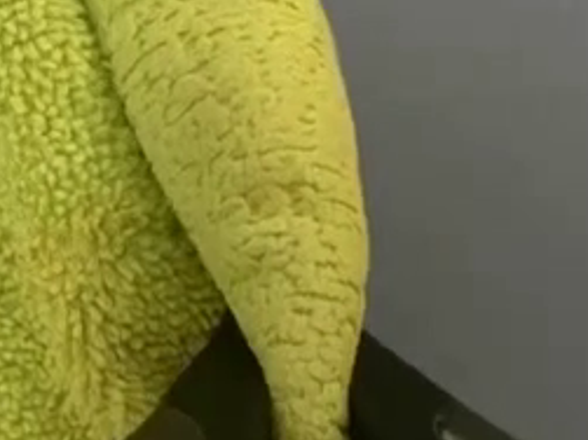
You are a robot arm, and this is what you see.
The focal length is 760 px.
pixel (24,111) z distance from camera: 0.106 m
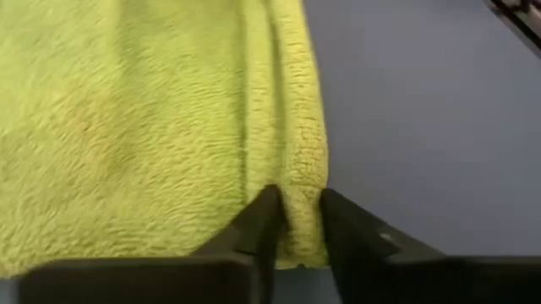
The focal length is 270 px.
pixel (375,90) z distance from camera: 0.118 m
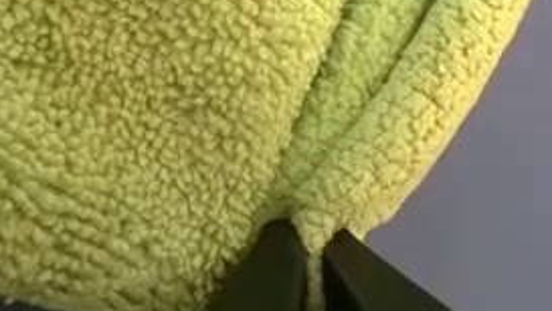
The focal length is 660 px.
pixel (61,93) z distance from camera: 0.087 m
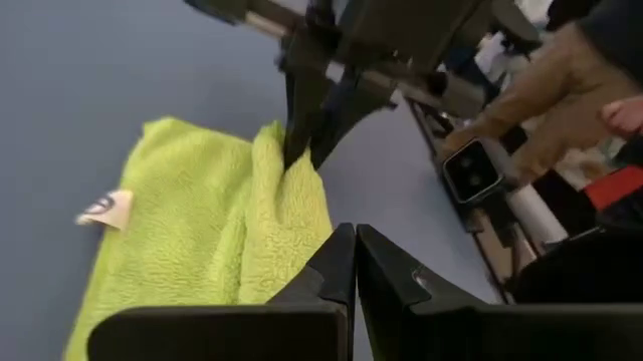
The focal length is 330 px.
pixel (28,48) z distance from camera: 0.202 m
